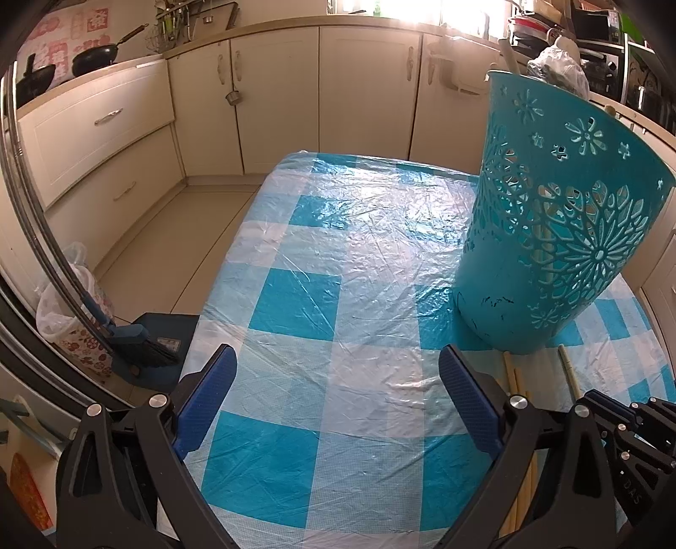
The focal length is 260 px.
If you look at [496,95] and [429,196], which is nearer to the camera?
[496,95]

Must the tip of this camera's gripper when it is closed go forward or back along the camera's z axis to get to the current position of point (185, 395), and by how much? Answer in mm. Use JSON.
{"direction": "back", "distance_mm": 60}

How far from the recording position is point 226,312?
0.540 ft

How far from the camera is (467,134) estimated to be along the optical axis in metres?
0.812

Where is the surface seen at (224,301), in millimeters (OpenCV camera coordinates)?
(-79, 19, 171)

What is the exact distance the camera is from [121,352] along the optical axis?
0.375m

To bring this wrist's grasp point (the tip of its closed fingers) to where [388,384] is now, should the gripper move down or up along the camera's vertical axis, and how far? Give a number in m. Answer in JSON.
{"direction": "down", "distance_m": 0.028}

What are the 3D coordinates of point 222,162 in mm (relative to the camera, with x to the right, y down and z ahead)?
(-544, -534, 1078)

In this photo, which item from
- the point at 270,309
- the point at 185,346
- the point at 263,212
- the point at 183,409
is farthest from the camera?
the point at 185,346

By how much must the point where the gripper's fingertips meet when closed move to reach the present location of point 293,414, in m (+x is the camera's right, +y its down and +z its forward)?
(-0.023, 0.039, -0.009)

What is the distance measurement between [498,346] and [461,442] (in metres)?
0.072

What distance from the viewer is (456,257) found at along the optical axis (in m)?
0.215

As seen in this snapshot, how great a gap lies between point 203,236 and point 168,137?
1.880ft

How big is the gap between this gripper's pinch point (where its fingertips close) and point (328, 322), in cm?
3.6

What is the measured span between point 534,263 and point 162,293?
906mm

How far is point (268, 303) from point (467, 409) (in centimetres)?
13.8

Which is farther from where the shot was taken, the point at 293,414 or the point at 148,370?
the point at 148,370

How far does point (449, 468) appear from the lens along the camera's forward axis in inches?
3.86

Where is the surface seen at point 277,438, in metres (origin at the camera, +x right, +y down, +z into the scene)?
(-0.030, 0.084, 0.111)

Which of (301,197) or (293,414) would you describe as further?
(301,197)

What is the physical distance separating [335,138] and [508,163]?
0.980 metres

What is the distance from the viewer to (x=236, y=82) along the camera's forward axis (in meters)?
0.783

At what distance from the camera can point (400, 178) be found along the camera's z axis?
0.311 metres

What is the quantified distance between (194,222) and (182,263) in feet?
0.806

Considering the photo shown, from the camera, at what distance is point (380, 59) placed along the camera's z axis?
0.678 meters

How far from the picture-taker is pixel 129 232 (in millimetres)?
857

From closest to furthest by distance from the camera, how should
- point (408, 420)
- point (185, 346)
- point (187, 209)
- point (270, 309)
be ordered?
point (408, 420), point (270, 309), point (185, 346), point (187, 209)
